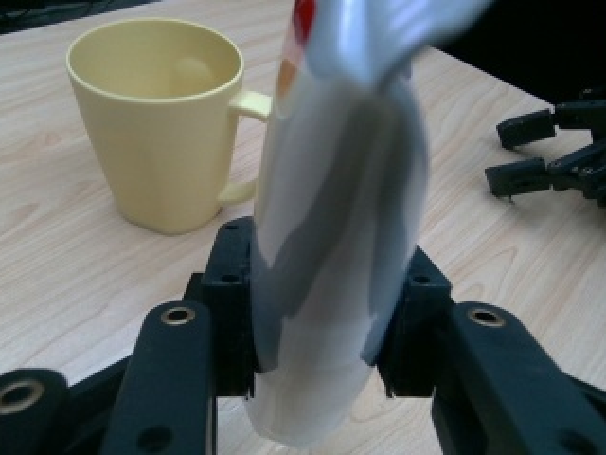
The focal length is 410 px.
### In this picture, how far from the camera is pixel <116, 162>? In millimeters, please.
Around 203 mm

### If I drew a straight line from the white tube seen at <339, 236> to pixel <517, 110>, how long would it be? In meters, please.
Around 0.440 m

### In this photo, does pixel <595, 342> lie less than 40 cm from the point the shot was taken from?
Yes

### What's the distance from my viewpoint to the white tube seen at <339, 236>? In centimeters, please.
Around 6.1 cm

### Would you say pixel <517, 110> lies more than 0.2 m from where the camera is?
Yes

